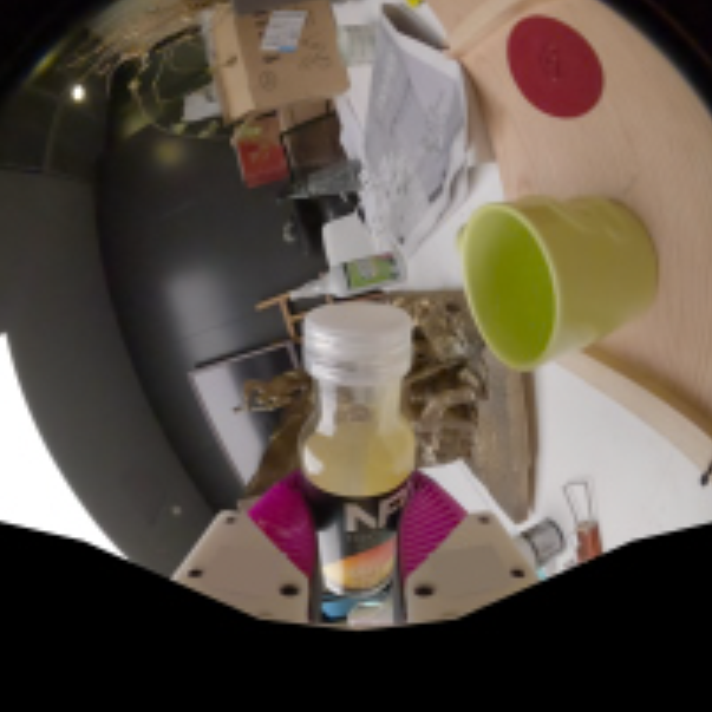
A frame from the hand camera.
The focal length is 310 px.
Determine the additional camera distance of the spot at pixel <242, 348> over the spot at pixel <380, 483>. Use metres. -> 2.17 m
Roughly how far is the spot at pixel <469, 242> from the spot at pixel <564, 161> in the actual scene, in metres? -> 0.10 m
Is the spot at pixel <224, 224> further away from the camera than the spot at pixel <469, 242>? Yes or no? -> yes
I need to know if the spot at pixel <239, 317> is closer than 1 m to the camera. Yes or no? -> no
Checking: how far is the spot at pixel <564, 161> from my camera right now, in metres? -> 0.13 m
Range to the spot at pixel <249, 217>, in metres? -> 2.00 m
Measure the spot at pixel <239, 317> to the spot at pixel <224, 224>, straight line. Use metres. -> 0.71 m
